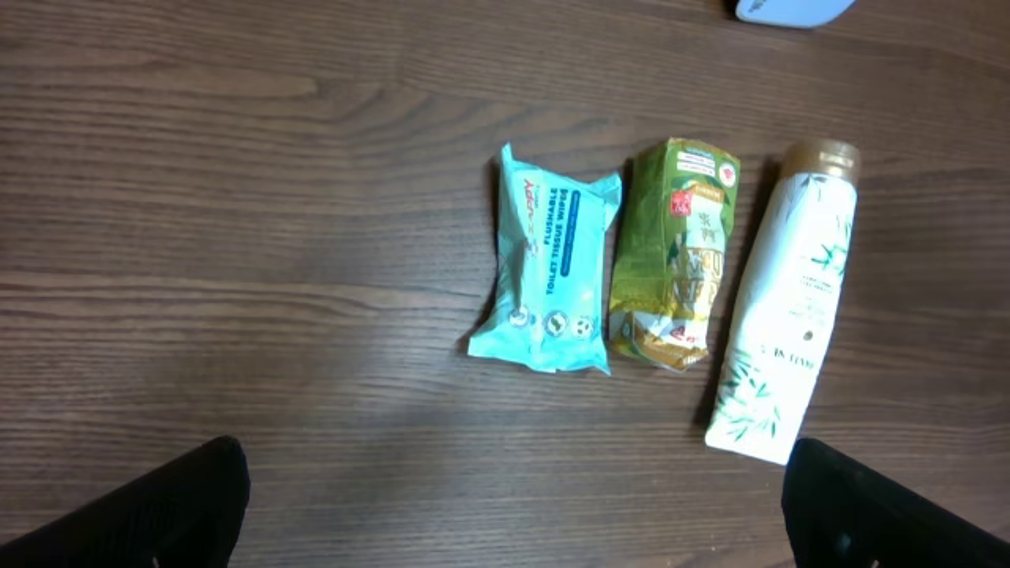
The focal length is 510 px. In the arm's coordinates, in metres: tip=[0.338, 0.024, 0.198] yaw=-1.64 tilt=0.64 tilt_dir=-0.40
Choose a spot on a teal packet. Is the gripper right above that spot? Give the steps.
Teal packet: at (542, 330)
Spot straight below the gripper: (417, 394)
Offset right in the image ≈ 0.065 m
Offset up in the image ≈ 0.037 m
Image right, in the arm's axes = (cos(yaw), sin(yaw)) = (cos(-1.64), sin(-1.64)) = (-0.069, -0.998)
Image up, in the arm's axes = (-sin(yaw), cos(yaw)) = (0.998, -0.069)
Move = offset right × image right + offset up × image up = 0.065 × (-0.069, -0.998) + 0.037 × (0.998, -0.069) = (0.032, -0.067) m
Goal = tip + move = (0.338, 0.024) + (0.032, -0.067) = (0.370, -0.043) m
Length of the move = √(0.032² + (-0.067)²) = 0.074 m
Lined up (within 0.02 m)? 0.074 ≥ 0.02, so no
